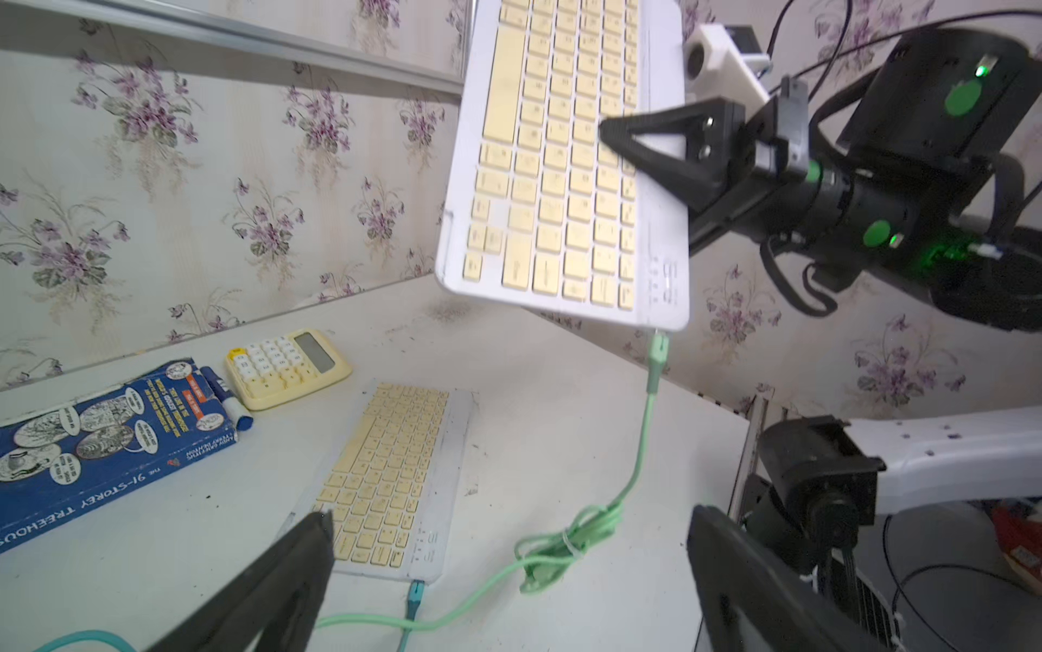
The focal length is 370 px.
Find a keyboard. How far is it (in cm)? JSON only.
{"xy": [385, 483], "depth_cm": 38.2}
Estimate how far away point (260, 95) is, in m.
0.564
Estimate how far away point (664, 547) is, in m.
0.374
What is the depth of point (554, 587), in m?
0.324
